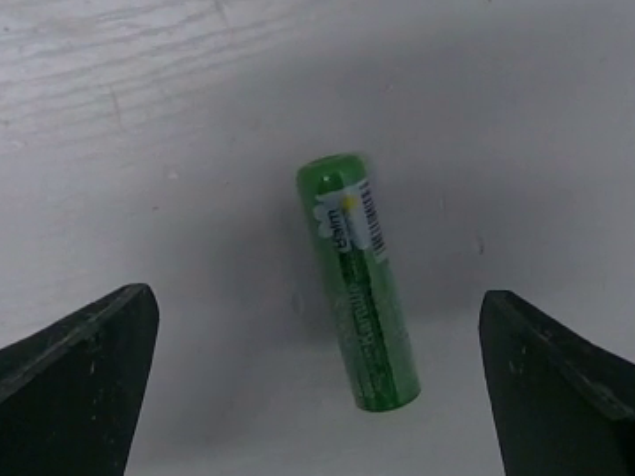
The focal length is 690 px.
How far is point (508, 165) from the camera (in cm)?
18.8
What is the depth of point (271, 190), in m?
0.18
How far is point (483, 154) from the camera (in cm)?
18.7
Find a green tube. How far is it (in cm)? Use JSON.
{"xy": [358, 282], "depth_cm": 17.4}
